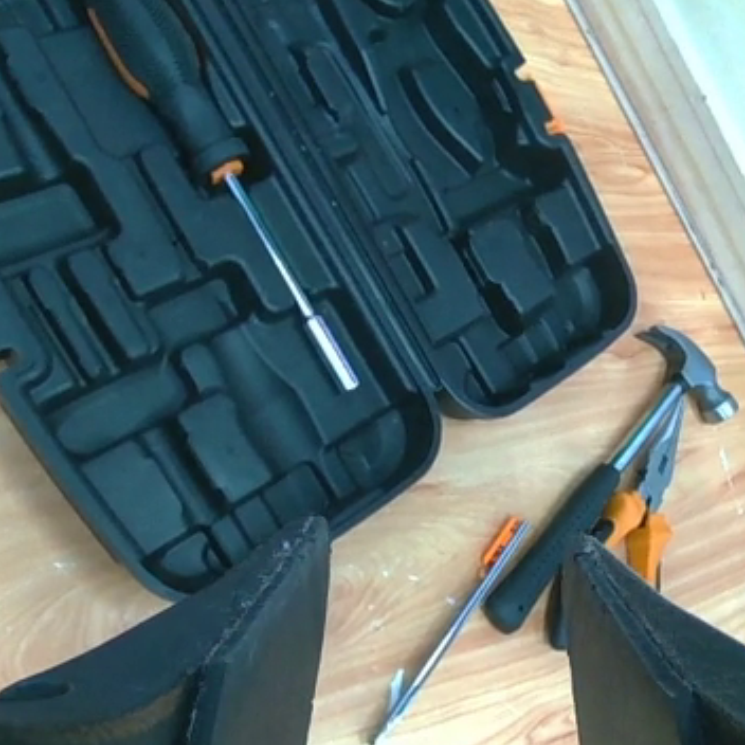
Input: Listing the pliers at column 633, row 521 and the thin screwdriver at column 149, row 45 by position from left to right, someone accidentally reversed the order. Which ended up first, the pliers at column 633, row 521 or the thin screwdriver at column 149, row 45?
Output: The pliers
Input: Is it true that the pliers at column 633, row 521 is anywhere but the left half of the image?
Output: Yes
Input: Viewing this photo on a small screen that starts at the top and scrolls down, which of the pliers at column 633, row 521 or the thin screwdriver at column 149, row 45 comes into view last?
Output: The pliers
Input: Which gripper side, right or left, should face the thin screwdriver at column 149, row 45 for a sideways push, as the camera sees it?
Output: Left
